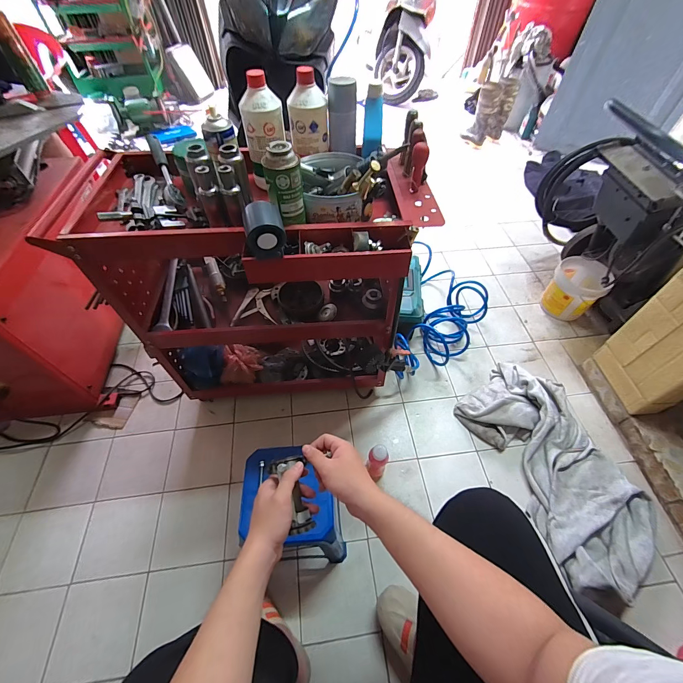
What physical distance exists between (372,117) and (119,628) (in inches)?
54.65

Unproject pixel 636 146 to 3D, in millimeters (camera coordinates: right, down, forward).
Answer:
(978, -646, 1086)

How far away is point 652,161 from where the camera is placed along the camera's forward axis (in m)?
1.04

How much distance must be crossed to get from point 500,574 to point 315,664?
71.1cm

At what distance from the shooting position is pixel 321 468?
490 millimetres

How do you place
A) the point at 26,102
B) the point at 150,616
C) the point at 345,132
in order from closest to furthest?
the point at 345,132 → the point at 150,616 → the point at 26,102

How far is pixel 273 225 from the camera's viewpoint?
1.641ft

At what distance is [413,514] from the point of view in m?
0.45

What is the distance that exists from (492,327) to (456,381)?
33.3 cm

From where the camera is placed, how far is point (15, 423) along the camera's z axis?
1165 millimetres

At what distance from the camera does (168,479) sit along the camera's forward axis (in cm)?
104.5

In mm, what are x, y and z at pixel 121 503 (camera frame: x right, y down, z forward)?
(-674, 496, 1002)

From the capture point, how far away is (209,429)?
1133 millimetres

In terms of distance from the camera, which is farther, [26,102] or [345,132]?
[26,102]

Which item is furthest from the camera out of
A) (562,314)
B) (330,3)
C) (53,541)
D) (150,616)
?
(562,314)

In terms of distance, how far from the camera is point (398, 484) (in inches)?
40.93

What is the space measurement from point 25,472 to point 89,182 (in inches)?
38.41

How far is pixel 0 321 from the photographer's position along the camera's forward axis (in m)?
0.85

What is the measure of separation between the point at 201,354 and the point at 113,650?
76.5 cm

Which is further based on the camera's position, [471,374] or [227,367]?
[471,374]

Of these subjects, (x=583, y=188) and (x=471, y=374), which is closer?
(x=471, y=374)

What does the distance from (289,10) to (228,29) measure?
233mm

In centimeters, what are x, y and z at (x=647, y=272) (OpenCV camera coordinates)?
(109.4, -24.8, 116.9)
